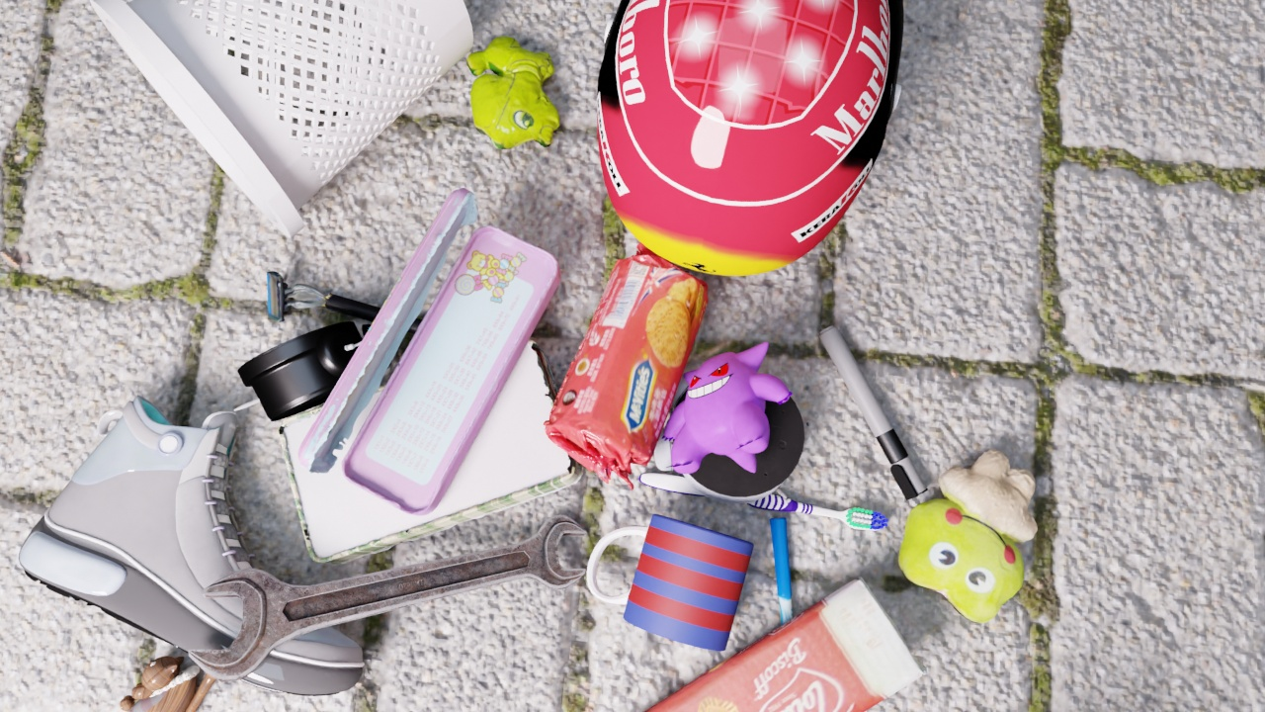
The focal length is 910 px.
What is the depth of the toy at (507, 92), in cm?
72.5
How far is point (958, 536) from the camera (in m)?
0.631
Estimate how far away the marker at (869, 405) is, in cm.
68.2
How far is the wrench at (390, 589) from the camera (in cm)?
62.9
